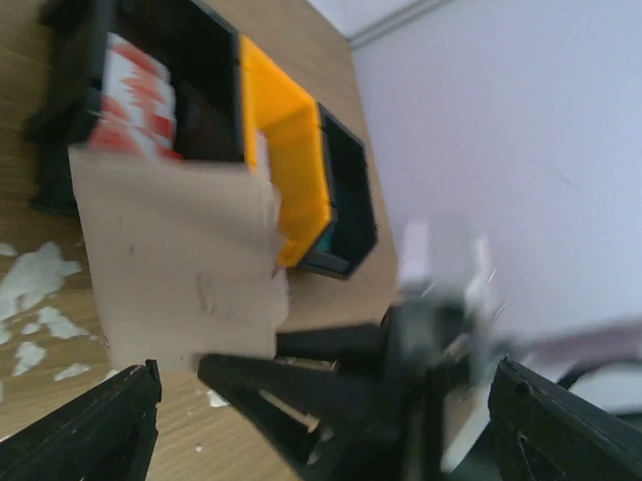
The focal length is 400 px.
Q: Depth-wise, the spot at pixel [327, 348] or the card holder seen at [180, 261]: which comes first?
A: The card holder seen at [180, 261].
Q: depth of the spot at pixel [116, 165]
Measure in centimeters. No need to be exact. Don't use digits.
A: Thirteen centimetres.
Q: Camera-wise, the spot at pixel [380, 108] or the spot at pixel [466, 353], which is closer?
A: The spot at pixel [466, 353].
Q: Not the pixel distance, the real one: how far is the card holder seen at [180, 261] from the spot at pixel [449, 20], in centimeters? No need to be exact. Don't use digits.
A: Eighty-two centimetres.
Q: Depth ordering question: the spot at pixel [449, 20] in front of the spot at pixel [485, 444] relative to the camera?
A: No.
